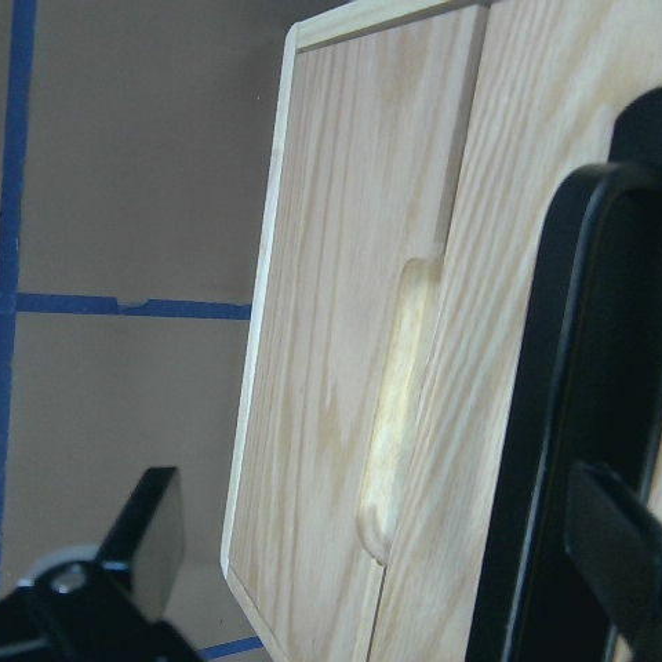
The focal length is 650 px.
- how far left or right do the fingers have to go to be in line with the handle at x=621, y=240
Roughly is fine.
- right by 2 in
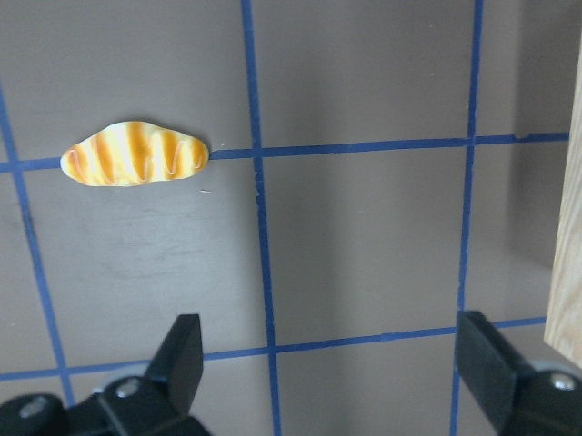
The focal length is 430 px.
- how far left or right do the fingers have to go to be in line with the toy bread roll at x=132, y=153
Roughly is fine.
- left by 7 in
